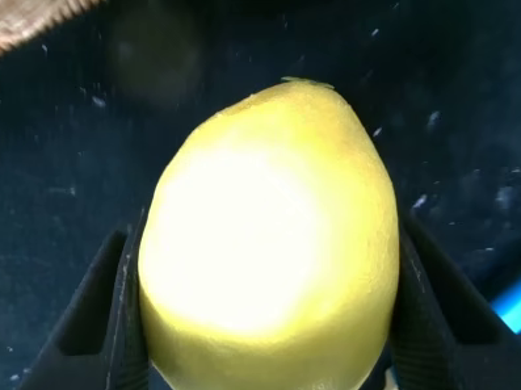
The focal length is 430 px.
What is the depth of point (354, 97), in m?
0.126
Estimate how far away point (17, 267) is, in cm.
15.1
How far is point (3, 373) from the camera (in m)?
0.174
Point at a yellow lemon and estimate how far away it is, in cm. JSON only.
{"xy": [268, 248], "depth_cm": 8.4}
